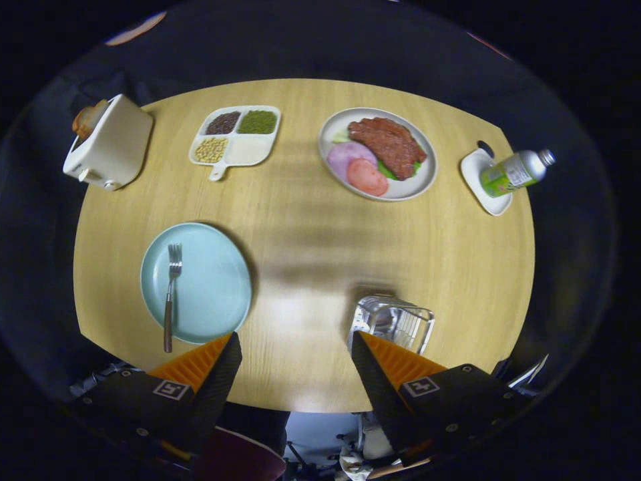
Prompt: From the camera, how far is the pale blue plate located at (210, 284) (cm)? Tell me briefly.
Response: About 29.4 cm from the camera.

Prompt: More than 60 cm between the camera and the point at (351, 288)? Return a boolean.
Response: false

Prompt: what is distance between the point at (408, 268) and the fork located at (171, 293)
[cm] Tell me briefly.
Response: Around 38.0 cm, point to point.

Prompt: what is distance between the point at (241, 387) and the pale blue plate located at (210, 284)
[cm] Tell me briefly.
Response: Estimated: 21.8 cm.

Prompt: Could you check which is nearer to the camera, the point at (318, 113) or the fork located at (171, 293)? Answer in a sentence.
Response: The fork located at (171, 293) is in front.

Prompt: How far is the point at (318, 113) from the point at (456, 132) (cm)? Tell me briefly.
Response: 31.9 cm or so.

Prompt: Can you tell how far the point at (368, 318) is from the camera (cm)? Tell me briefly.
Response: 23.8 cm or so.

